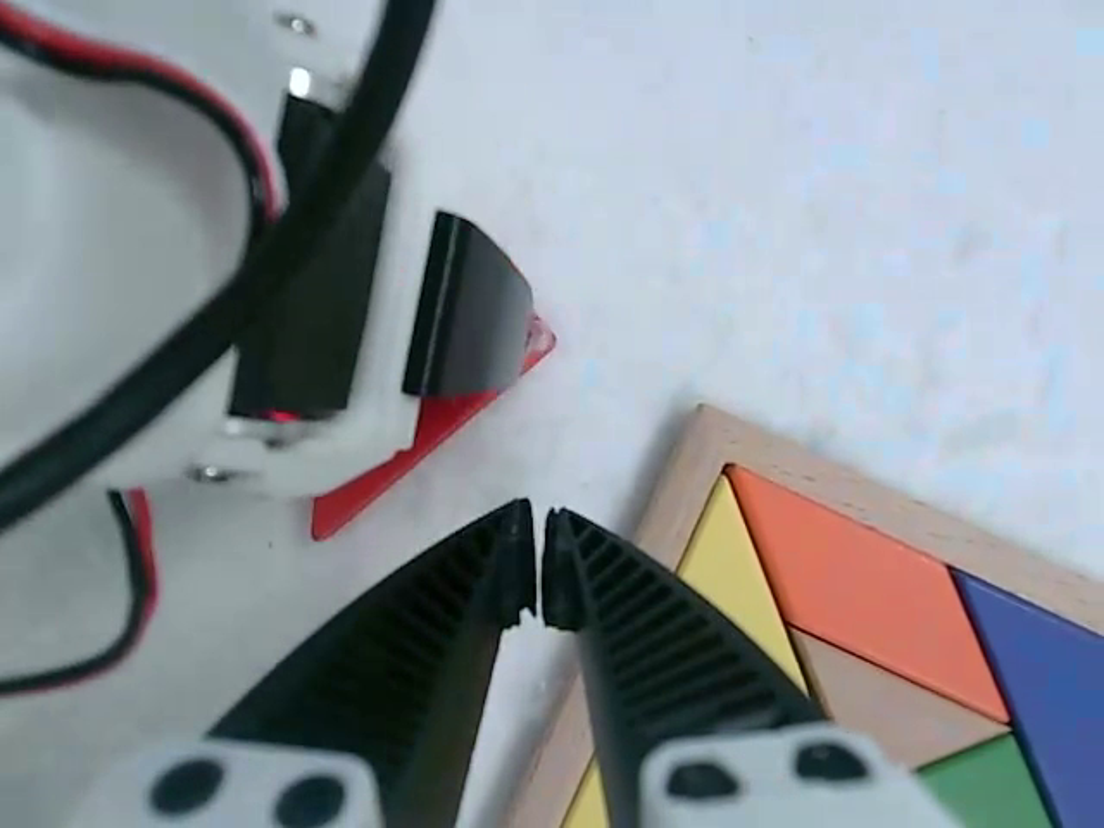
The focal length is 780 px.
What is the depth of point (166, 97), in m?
0.074
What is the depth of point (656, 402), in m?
0.180
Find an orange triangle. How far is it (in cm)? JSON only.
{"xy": [863, 578], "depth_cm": 16.9}
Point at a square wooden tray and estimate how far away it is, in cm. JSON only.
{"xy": [671, 492], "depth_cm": 17.2}
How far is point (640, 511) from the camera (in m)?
0.176
